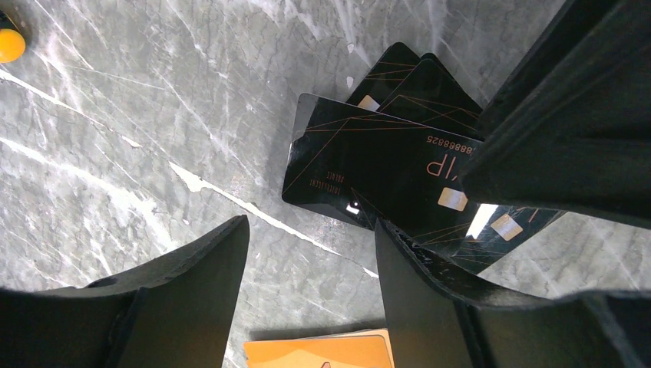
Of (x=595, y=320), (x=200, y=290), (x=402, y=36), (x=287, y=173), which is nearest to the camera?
(x=595, y=320)

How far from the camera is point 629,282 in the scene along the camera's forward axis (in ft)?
0.477

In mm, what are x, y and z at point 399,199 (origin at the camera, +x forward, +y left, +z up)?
(145, -33, -6)

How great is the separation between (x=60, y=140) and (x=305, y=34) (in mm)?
153

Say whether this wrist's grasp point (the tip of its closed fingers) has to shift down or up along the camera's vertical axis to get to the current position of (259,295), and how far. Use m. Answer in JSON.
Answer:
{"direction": "down", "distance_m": 0.046}

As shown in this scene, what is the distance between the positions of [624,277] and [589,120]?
12.0 centimetres

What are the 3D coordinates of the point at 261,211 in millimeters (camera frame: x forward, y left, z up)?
(173, 33, -13)

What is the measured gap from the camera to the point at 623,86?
2.44 inches

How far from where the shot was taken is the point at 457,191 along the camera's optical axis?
0.138 meters

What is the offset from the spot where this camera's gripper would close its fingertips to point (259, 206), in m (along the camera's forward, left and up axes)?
(0.022, 0.027, 0.007)

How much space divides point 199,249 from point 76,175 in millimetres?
143

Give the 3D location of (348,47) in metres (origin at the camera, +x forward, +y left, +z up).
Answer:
(0.137, -0.010, 0.057)

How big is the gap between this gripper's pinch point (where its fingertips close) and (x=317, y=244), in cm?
2.7

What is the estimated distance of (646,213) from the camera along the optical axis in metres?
0.075

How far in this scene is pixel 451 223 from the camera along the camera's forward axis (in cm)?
14.4

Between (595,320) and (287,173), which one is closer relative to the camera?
(595,320)

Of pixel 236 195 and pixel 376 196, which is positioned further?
pixel 236 195

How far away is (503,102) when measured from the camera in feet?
0.357

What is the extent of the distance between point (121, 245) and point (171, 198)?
5.5 cm

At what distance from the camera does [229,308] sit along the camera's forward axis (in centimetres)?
12.0

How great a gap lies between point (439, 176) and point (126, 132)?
0.158 meters

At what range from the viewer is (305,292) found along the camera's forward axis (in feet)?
0.606

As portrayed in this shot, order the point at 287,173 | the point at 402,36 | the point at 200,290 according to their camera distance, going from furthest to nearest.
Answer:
the point at 287,173 → the point at 402,36 → the point at 200,290

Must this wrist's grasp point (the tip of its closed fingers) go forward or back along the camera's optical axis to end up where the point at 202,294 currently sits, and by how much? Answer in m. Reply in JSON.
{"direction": "back", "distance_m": 0.056}

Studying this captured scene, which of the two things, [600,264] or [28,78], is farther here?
[28,78]

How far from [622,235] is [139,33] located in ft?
0.763

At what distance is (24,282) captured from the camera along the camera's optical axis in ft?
0.769
